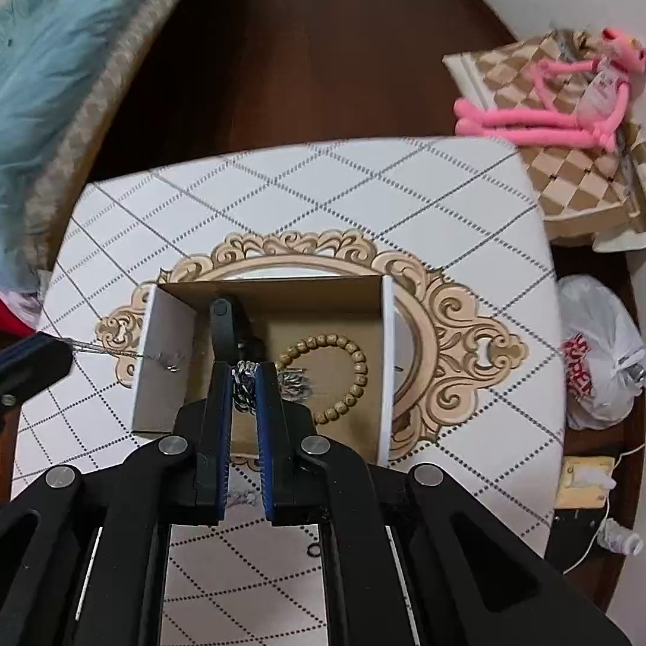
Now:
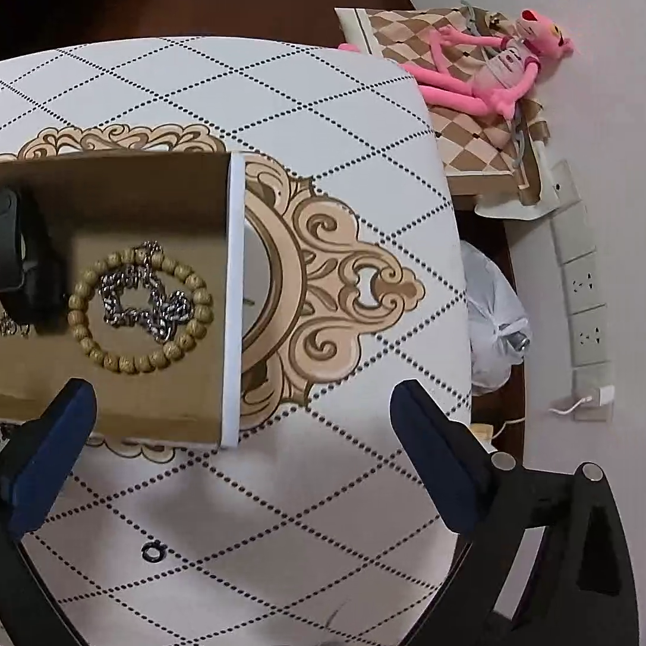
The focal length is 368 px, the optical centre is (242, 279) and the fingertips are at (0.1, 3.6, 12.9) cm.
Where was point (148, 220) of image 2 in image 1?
[322, 311]
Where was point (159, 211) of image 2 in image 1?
[330, 306]
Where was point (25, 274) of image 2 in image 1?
[239, 354]
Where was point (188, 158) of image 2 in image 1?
[353, 278]
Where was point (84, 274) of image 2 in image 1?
[280, 355]
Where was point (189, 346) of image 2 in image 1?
[352, 403]
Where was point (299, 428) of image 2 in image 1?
[431, 459]
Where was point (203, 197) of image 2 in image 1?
[364, 298]
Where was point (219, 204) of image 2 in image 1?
[375, 302]
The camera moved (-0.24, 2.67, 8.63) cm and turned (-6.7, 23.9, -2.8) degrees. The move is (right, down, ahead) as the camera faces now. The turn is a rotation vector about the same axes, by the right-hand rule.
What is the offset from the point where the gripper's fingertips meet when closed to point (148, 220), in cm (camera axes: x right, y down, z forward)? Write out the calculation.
In image 1: (322, 311)
Lens distortion: too large to triangulate
Depth ≈ 20.6 cm
Right of the camera ≈ -5.4 cm
Down from the camera ≈ -3.5 cm
Offset = (right, down, depth) - fingertips = (-5.4, -3.5, 20.6) - (0.1, 3.6, 12.9) = (-5.5, -7.1, 7.7) cm
Is that point where the fingertips would close? no
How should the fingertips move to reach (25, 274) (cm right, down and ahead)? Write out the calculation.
In image 1: (239, 354)
Lens distortion: too large to triangulate
Depth ≈ 16.3 cm
Right of the camera ≈ -10.9 cm
Down from the camera ≈ -0.3 cm
Offset = (right, down, depth) - fingertips = (-10.9, -0.3, 16.3) - (0.1, 3.6, 12.9) = (-11.0, -3.9, 3.4) cm
Is that point where the fingertips would close? no
